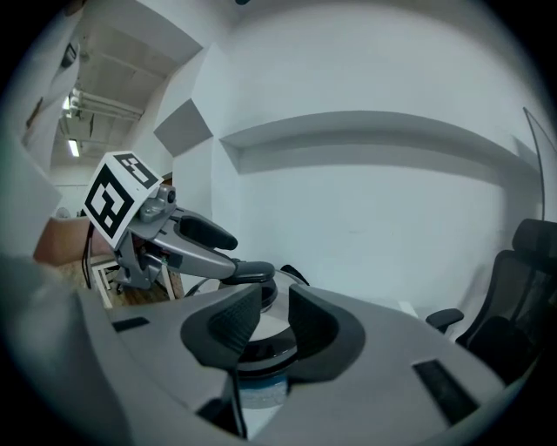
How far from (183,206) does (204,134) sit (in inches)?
15.51

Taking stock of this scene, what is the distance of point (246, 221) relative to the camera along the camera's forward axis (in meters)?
0.701

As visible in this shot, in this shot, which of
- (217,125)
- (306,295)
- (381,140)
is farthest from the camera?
(217,125)

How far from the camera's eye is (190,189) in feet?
1.959

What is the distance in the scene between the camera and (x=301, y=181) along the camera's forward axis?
0.578 metres

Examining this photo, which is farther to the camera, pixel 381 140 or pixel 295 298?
pixel 381 140

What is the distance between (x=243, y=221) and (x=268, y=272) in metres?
0.540

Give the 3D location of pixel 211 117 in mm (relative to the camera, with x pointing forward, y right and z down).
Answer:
(476, -308, -473)

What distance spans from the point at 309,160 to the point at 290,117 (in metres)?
0.207

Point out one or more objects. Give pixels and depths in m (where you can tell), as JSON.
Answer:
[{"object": "knob", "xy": [247, 272], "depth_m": 0.197}, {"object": "lid", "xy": [261, 339]}]

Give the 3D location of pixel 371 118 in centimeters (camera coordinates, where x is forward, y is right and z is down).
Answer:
(34.6, 34.0, -37.1)

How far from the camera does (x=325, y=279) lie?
1.866 ft

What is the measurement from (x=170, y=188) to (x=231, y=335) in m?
0.174

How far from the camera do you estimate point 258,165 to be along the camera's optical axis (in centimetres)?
64.8

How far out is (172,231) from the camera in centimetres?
12.5

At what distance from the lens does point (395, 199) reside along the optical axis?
1.432ft

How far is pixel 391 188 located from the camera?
44.0 cm

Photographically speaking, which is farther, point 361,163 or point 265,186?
point 265,186
